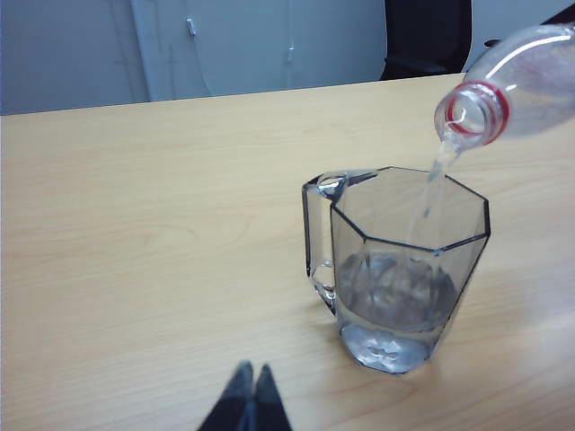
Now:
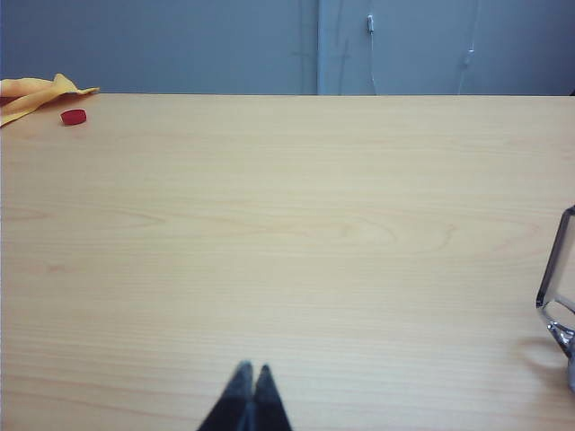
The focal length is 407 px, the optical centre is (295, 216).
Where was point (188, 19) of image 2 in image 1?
out of view
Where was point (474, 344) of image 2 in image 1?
[263, 321]
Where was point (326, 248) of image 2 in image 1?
[124, 262]
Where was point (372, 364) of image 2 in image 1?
[165, 368]
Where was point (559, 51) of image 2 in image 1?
[365, 43]
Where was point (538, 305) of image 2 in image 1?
[308, 273]
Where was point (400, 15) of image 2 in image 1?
[218, 18]
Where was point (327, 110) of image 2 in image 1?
[134, 119]
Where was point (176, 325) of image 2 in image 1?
out of view
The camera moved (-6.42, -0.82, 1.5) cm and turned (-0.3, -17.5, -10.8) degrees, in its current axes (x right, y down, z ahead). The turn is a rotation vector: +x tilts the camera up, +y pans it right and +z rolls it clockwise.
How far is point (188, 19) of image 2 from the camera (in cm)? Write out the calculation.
Match in image 1: out of view, so can't triangulate
Depth ≈ 171.4 cm
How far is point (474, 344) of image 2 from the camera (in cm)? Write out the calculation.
Match in image 1: (263, 321)
Lens distortion: small
Corrected for the turn = (263, 321) rotated by (0.3, 17.5, 10.8) degrees = (369, 324)
Shift in x = 369 − 474 = -105 px
Pixels from centre = 369 − 295 = 74 px
Depth = (focal length × move right − pixels from centre × move ahead) / shift = (407 × (-6.42) − 74 × 1.5) / (-105) = (-2612.94 − 111) / (-105) = -2723.94 / (-105) = 25.9 cm
